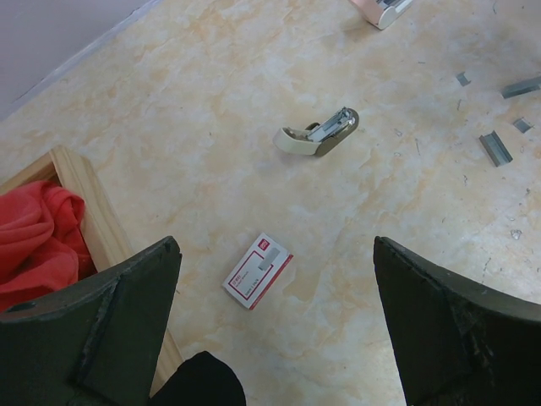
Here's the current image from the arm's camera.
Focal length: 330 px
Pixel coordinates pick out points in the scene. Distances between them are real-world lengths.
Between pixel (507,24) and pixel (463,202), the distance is 8.4 inches.
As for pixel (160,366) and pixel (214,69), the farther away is pixel (214,69).
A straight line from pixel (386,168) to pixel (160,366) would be 11.3 inches long.
